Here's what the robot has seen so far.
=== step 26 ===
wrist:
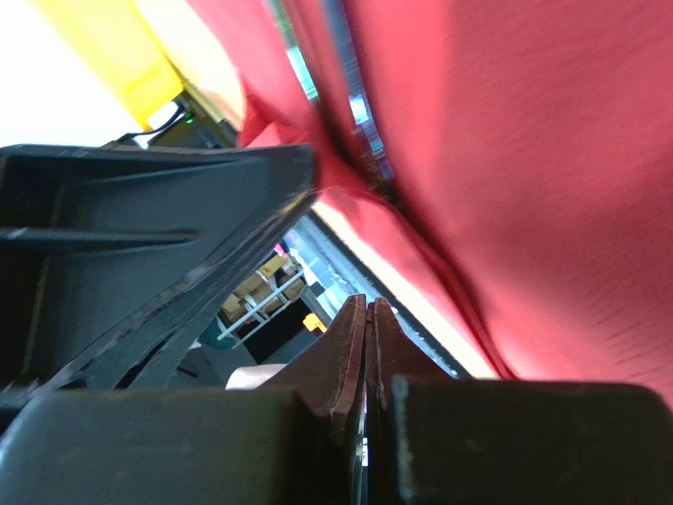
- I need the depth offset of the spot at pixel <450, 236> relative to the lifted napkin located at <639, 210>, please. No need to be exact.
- around 0.06 m
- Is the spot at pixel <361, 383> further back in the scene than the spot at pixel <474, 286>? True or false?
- false
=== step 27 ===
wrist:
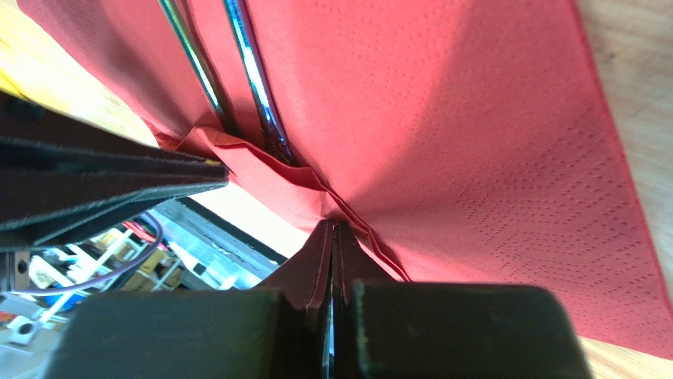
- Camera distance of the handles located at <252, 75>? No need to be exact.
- around 0.09 m
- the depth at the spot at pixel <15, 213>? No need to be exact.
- around 0.10 m
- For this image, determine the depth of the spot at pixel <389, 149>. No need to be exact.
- around 0.09 m
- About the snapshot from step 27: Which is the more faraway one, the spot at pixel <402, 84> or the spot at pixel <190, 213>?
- the spot at pixel <190, 213>
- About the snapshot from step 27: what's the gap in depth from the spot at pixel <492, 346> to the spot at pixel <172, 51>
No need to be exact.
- around 0.08 m
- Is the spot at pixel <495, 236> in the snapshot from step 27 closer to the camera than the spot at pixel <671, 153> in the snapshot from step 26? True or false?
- false
